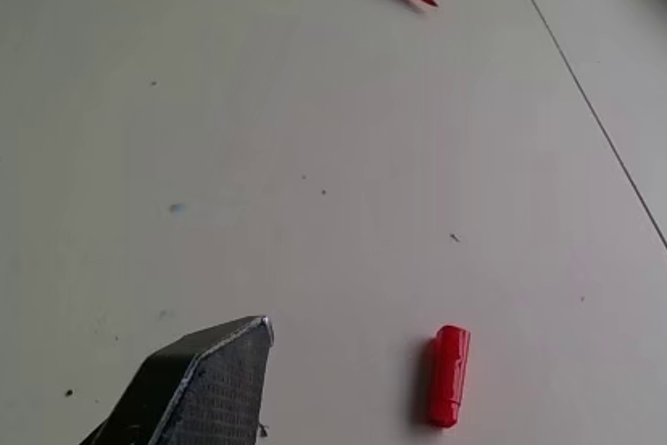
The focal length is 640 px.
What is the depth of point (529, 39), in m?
0.315
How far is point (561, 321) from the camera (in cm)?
23.5
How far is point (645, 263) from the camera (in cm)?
26.7
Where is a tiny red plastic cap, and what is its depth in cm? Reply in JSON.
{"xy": [448, 352], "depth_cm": 20.6}
